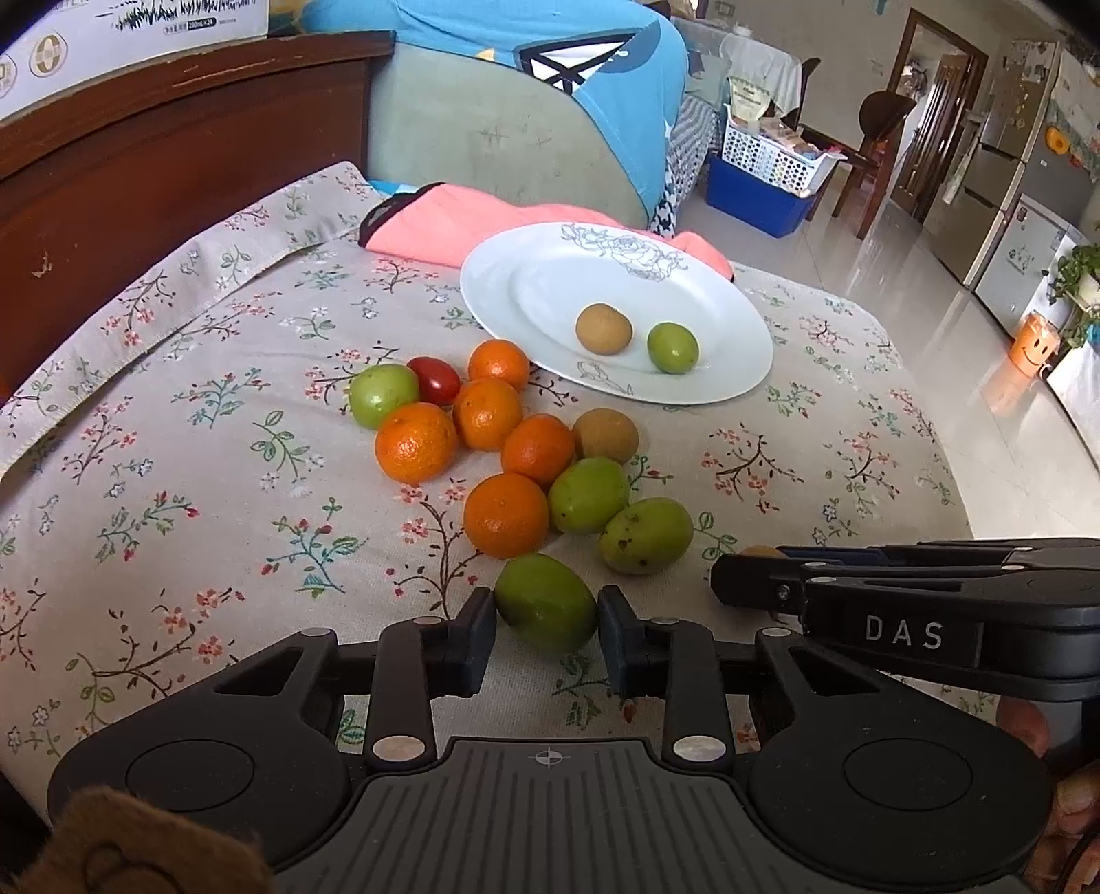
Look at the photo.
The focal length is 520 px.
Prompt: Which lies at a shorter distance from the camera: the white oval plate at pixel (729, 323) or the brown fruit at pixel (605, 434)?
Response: The brown fruit

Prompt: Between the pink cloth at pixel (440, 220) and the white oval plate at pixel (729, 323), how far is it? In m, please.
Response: Roughly 0.223 metres

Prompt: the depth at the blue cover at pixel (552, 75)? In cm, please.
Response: Roughly 37.3 centimetres

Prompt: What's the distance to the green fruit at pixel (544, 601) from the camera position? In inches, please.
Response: Roughly 5.6 inches

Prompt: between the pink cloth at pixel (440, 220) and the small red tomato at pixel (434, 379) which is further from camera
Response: The pink cloth

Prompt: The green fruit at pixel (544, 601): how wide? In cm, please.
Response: Roughly 3.3 centimetres

